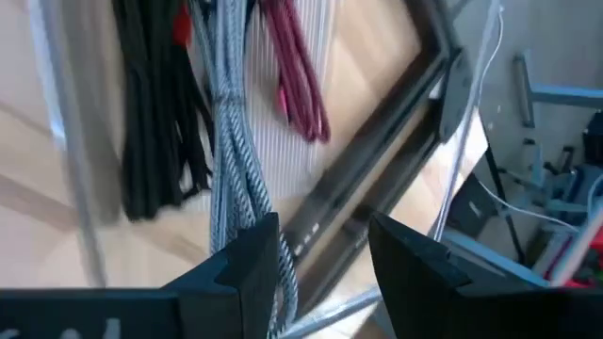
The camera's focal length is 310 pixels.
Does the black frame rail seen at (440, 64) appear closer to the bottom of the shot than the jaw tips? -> No.
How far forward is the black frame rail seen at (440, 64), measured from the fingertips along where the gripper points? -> I'd say 0.180 m.
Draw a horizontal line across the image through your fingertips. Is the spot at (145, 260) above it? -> No.
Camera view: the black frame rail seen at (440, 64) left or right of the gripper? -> Right, I think.
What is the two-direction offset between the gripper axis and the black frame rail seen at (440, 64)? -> It's 0.109 m right and 0.050 m up.
